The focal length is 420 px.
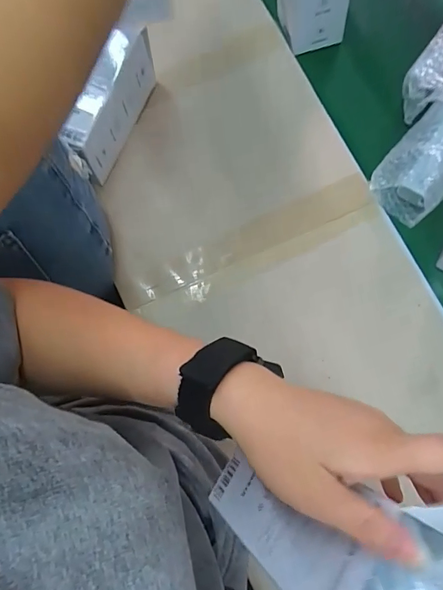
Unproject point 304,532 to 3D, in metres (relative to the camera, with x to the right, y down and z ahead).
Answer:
(0.046, 0.132, 0.211)

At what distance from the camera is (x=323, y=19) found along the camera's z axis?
0.58 m

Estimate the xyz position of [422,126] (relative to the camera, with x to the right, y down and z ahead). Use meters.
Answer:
(0.249, -0.202, 0.518)

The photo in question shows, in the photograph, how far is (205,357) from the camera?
0.22 metres

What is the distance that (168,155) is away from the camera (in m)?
0.57

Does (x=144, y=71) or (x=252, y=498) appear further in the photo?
(x=144, y=71)

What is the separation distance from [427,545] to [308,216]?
408 millimetres

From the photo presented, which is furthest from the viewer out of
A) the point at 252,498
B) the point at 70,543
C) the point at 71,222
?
the point at 71,222

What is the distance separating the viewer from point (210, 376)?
0.21 metres

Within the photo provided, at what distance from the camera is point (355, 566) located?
0.569ft

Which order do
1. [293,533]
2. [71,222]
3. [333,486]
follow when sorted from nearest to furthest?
[333,486] → [293,533] → [71,222]

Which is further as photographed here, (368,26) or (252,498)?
(368,26)

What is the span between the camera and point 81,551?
15.3 centimetres

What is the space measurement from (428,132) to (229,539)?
0.50 metres

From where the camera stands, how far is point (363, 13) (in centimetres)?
98.5

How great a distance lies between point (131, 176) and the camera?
0.57 metres

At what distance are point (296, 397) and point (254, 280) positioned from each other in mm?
310

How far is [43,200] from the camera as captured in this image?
0.41m

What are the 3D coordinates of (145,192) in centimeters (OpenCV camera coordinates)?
(-9.1, -12.2, 56.1)

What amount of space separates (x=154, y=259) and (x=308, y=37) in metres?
0.36

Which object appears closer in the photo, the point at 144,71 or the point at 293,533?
the point at 293,533

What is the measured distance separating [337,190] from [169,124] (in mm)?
231

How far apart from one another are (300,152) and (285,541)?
455mm
